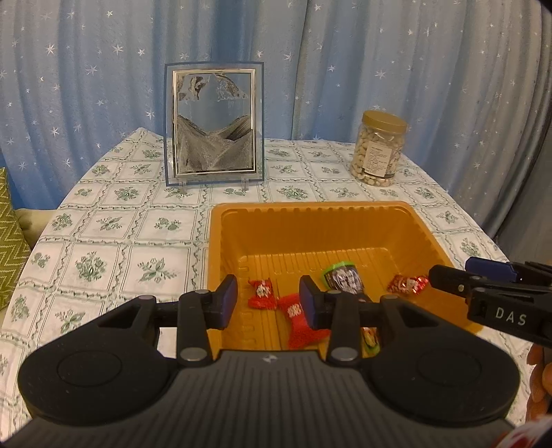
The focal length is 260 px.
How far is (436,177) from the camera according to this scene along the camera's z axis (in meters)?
0.85

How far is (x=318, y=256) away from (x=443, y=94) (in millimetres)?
829

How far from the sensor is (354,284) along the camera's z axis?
0.28 m

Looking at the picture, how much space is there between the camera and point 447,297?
0.23 m

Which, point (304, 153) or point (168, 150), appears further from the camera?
point (304, 153)

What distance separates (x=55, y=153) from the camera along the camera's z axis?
59.7 cm

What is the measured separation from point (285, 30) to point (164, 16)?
0.31 metres

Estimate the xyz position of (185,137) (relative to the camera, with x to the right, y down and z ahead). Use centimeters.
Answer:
(-14.3, -13.7, 40.6)

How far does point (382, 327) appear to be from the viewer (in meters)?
0.08

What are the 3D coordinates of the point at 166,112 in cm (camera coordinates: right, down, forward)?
(-17.6, -18.1, 38.7)

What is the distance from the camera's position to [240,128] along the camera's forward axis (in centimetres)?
42.3

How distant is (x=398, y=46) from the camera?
539mm

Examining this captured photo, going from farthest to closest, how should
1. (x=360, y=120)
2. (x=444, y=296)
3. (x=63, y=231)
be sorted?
(x=360, y=120)
(x=63, y=231)
(x=444, y=296)

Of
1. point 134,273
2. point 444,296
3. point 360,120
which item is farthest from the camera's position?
point 360,120

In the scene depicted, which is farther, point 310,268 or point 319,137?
point 319,137

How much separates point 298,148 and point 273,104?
133 millimetres

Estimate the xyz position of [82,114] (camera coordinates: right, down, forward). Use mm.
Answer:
(-558, -309, 570)

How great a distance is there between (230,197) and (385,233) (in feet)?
0.83

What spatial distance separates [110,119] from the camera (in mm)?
601

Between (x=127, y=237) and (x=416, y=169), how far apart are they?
2.210ft

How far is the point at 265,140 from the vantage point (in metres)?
0.66

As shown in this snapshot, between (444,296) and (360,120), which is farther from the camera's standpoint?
(360,120)

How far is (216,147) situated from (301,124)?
1.127 ft
